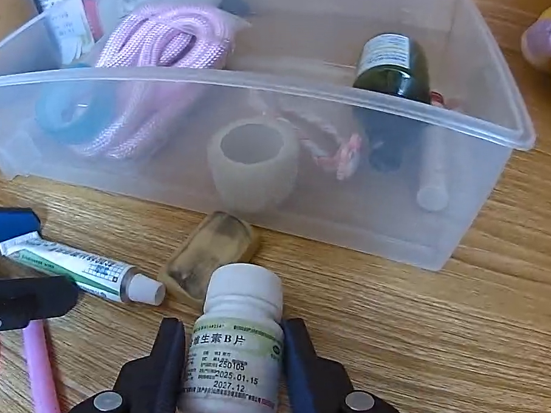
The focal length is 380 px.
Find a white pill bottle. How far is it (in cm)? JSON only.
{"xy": [231, 379], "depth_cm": 9.6}
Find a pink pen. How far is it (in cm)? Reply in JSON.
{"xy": [35, 338], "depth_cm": 13.5}
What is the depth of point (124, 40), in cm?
20.2
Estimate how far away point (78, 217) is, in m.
0.18
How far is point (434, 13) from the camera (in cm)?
17.1
